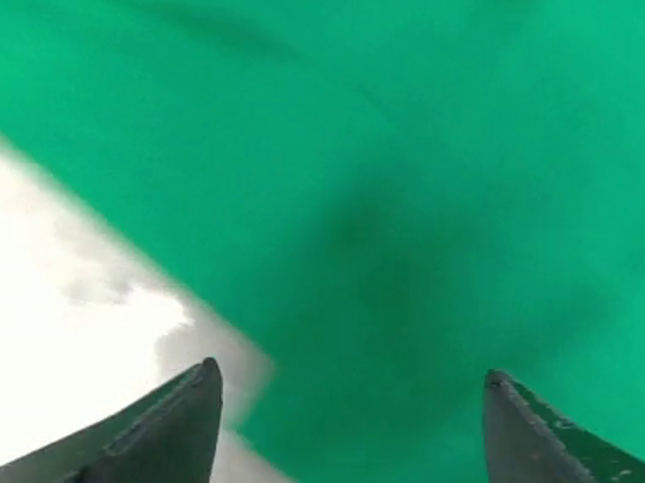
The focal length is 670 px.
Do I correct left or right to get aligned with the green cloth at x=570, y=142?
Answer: right
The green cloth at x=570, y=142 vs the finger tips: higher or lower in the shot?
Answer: Higher
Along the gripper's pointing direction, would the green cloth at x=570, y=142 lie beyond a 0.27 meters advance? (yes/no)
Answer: No
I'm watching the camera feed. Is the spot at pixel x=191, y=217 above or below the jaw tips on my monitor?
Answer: Above
